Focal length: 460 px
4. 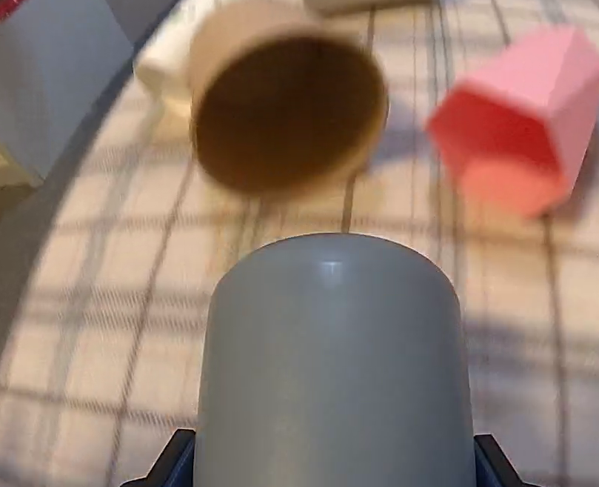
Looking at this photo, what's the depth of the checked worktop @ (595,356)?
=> 15.0cm from the camera.
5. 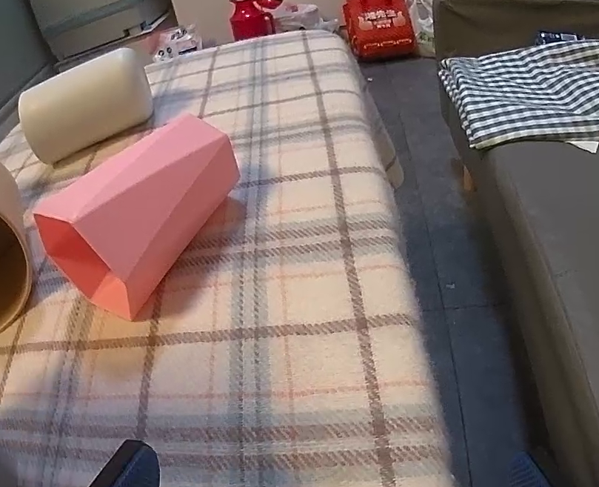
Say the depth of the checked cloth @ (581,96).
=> Its depth is about 61.7cm.
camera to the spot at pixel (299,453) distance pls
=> Depth: 14.7cm.
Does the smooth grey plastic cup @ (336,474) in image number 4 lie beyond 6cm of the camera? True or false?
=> True
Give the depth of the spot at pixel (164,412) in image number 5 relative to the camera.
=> Its depth is about 16.9cm.
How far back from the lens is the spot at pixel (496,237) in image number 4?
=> About 19.0cm from the camera.
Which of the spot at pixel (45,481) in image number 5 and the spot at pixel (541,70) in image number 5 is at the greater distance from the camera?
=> My answer is the spot at pixel (541,70) in image number 5.
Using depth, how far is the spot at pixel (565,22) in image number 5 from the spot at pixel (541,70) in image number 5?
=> My estimate is 21.1cm.
